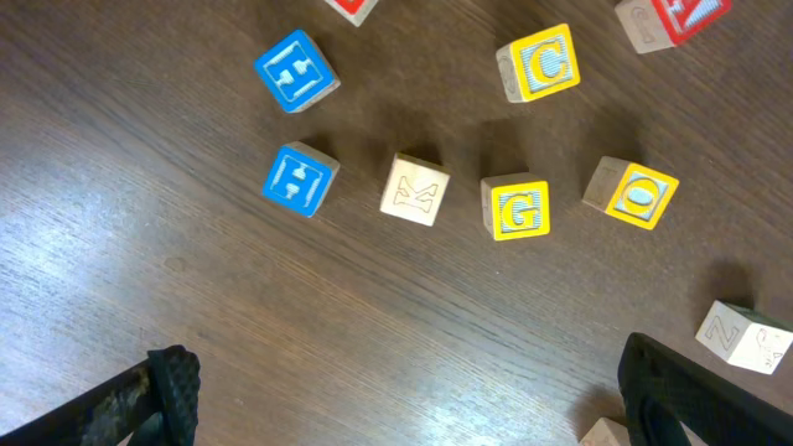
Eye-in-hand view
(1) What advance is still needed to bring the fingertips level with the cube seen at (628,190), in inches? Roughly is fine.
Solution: 5 in
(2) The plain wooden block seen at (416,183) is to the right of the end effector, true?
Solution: Yes
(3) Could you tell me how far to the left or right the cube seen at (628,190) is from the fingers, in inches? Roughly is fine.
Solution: 5 in to the right
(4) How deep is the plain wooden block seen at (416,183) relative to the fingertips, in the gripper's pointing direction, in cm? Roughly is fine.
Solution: 13 cm
